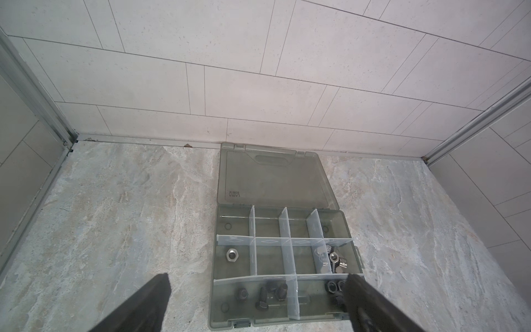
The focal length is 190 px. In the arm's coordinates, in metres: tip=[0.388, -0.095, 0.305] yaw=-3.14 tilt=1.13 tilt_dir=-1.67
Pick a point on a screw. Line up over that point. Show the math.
Screw: pixel (262, 307)
Spot straight below the gripper: (220, 316)
Offset right in the image ≈ 0.074 m
Offset up in the image ≈ 0.012 m
Image right, in the arm's axes = (cos(yaw), sin(yaw)) = (cos(-3.14), sin(-3.14)) = (-1.000, -0.002)
Image up, in the arm's axes = (-sin(yaw), cos(yaw)) = (0.002, -1.000)
Move = offset right * image right + offset up * image up = 0.074 * (-1.000, -0.002) + 0.012 * (0.002, -1.000) = (-0.074, -0.012) m
New position = tip + move = (0.388, -0.095) + (-0.074, -0.012) = (0.314, -0.107) m
Length of the move = sqrt((-0.074)^2 + (-0.012)^2) = 0.075 m
Lined up already (within 0.02 m)? 0.075 >= 0.02, so no
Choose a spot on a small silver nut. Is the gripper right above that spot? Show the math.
Small silver nut: pixel (233, 255)
Spot straight below the gripper: (220, 316)
Offset right in the image ≈ 0.015 m
Offset up in the image ≈ 0.096 m
Image right, in the arm's axes = (cos(yaw), sin(yaw)) = (cos(-3.14), sin(-3.14)) = (-1.000, -0.002)
Image up, in the arm's axes = (-sin(yaw), cos(yaw)) = (0.002, -1.000)
Move = offset right * image right + offset up * image up = 0.015 * (-1.000, -0.002) + 0.096 * (0.002, -1.000) = (-0.015, -0.096) m
New position = tip + move = (0.388, -0.095) + (-0.015, -0.096) = (0.373, -0.191) m
Length of the move = sqrt((-0.015)^2 + (-0.096)^2) = 0.097 m
Lined up (within 0.02 m)? 0.097 >= 0.02, so no
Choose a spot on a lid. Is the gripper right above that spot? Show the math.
Lid: pixel (266, 176)
Spot straight below the gripper: (220, 316)
Offset right in the image ≈ 0.092 m
Offset up in the image ≈ 0.293 m
Image right, in the arm's axes = (cos(yaw), sin(yaw)) = (cos(-3.14), sin(-3.14)) = (-1.000, -0.002)
Image up, in the arm's axes = (-sin(yaw), cos(yaw)) = (0.002, -1.000)
Move = offset right * image right + offset up * image up = 0.092 * (-1.000, -0.002) + 0.293 * (0.002, -1.000) = (-0.091, -0.293) m
New position = tip + move = (0.388, -0.095) + (-0.091, -0.293) = (0.297, -0.388) m
Length of the move = sqrt((-0.091)^2 + (-0.293)^2) = 0.307 m
Lined up (within 0.02 m)? 0.307 >= 0.02, so no
